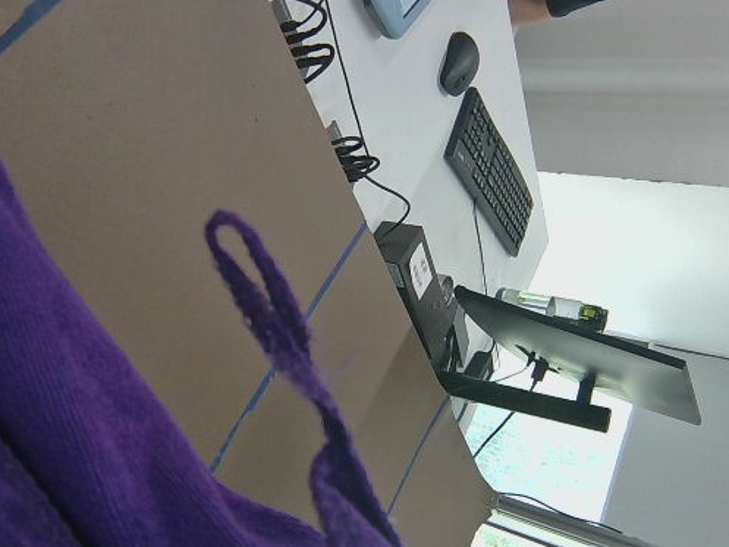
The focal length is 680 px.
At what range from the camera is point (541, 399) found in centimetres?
110.4

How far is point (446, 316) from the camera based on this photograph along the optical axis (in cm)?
113.0

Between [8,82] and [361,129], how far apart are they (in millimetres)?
482

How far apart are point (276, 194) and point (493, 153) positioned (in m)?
0.731

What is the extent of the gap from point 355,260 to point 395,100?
0.309m

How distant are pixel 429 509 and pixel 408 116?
0.628m

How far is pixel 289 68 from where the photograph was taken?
2.126 feet

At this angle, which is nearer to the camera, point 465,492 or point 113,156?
point 113,156

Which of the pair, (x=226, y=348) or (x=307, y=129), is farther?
(x=307, y=129)

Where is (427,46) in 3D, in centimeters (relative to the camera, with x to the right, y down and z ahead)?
(9.6, -34.6, 104.7)

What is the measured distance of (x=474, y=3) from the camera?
115.5 cm

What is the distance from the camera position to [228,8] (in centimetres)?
57.1

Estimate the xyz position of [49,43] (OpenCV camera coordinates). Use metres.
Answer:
(-0.207, -0.151, 0.448)

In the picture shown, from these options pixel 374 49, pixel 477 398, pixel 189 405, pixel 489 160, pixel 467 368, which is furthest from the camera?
pixel 467 368

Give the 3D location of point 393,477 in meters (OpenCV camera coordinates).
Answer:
(0.042, 0.295, 0.979)

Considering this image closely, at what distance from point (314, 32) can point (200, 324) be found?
0.341 m

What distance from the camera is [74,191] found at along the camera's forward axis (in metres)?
0.480

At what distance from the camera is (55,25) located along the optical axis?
45.0 cm

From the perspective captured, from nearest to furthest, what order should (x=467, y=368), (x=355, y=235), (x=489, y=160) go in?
(x=355, y=235) < (x=489, y=160) < (x=467, y=368)

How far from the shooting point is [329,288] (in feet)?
2.503

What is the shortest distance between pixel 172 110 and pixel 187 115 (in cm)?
1.6

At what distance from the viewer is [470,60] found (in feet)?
3.677

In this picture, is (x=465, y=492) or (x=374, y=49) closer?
(x=374, y=49)
